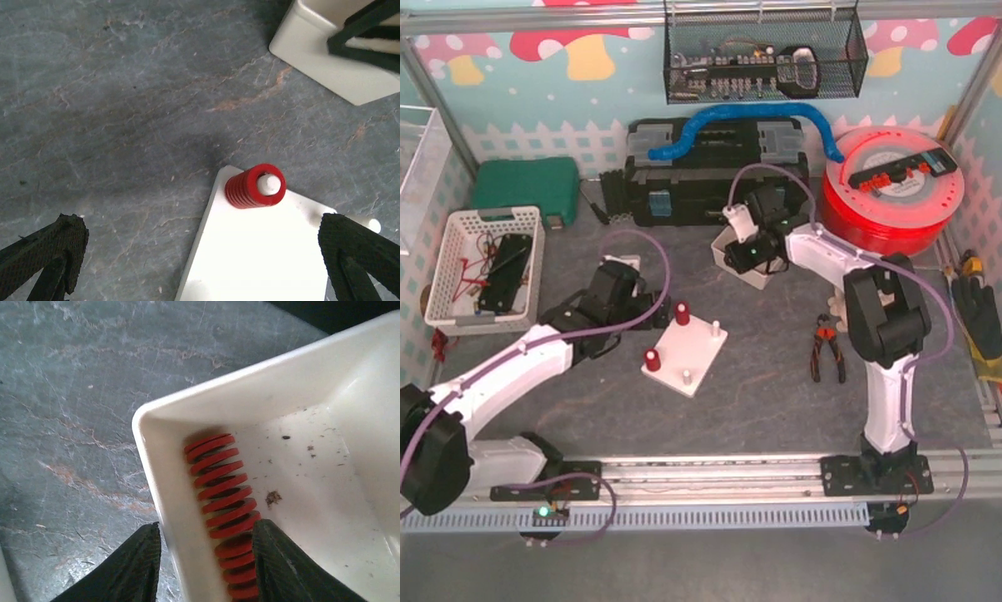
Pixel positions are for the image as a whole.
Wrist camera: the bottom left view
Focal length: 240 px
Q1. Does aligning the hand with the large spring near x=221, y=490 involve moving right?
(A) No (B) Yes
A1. B

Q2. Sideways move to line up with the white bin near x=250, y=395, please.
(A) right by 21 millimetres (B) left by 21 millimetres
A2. A

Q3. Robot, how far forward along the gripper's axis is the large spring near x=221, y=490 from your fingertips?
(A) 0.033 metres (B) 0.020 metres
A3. A

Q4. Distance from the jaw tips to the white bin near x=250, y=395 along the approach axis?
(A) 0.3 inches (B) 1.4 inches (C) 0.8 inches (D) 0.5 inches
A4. B

